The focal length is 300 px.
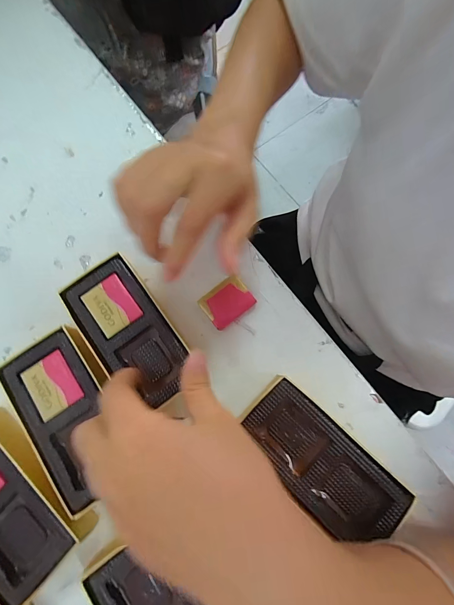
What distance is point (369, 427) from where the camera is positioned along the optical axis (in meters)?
0.234

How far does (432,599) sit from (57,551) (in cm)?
20.9

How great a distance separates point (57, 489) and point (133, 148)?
286 mm

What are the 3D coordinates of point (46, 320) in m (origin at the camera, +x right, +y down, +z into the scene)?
(-0.149, 0.015, 0.248)

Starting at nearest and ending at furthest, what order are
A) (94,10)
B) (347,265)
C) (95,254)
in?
1. (95,254)
2. (347,265)
3. (94,10)

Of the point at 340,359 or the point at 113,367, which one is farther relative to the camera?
the point at 340,359

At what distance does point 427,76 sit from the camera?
173 millimetres

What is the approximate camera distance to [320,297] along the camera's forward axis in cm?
35.5

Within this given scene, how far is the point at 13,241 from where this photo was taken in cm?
26.5

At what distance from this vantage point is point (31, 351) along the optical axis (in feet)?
0.706

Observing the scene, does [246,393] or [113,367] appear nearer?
[113,367]

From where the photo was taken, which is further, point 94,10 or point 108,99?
point 94,10

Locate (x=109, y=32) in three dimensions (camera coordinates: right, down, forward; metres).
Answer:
(-0.184, -0.422, 0.470)

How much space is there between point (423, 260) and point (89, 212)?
0.903 feet

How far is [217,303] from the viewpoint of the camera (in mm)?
248

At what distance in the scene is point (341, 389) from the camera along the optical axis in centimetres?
24.1

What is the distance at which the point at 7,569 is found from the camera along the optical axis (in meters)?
0.187

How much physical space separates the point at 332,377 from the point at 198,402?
0.421ft

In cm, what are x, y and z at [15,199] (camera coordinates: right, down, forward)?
(-19.2, -9.4, 27.2)

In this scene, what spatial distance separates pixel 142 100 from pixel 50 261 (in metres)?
0.472

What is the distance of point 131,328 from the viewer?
220 millimetres

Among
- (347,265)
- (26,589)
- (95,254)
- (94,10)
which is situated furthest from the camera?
(94,10)

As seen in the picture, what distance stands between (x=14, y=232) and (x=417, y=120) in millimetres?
320
